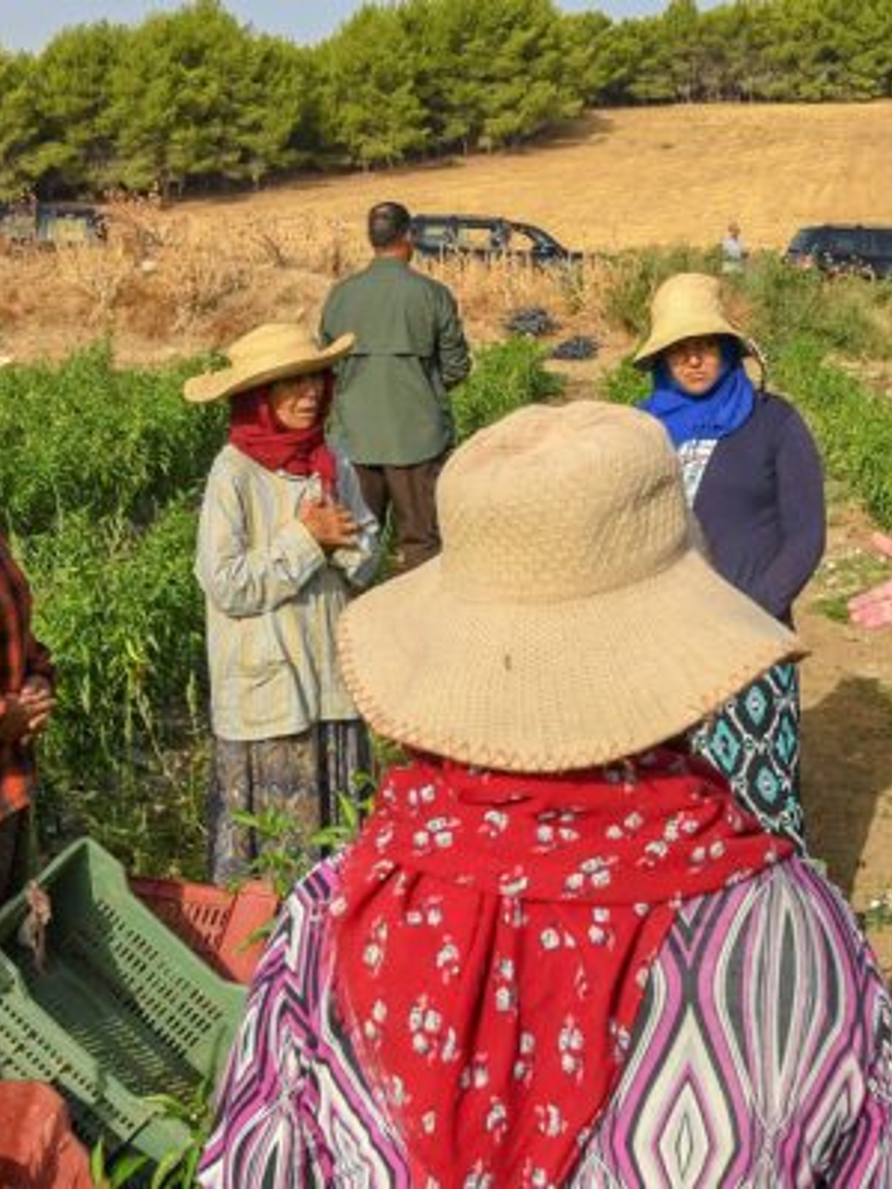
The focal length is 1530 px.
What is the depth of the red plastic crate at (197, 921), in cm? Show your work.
Endpoints: (131, 878), (250, 982)
True span ≈ 34.2 cm
Span in the image = √((250 − 131)² + (982 − 878)²) = 158 px
Depth = focal length × true span ÷ span in the image = 1530 × 34.2 ÷ 158 = 331.2 cm
